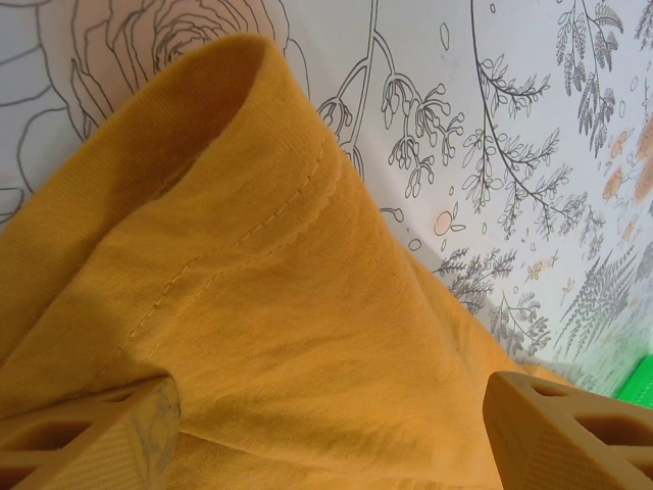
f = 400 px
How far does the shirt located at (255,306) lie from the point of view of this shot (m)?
Looks like 0.088 metres.

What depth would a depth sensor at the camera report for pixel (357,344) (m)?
0.107 metres.

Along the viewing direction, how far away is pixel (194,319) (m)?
0.082 metres.

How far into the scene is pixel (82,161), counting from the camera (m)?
0.065 metres.

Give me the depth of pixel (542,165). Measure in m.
About 0.164 metres.

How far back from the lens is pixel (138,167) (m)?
That's 0.069 metres.

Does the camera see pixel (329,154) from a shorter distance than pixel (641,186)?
yes

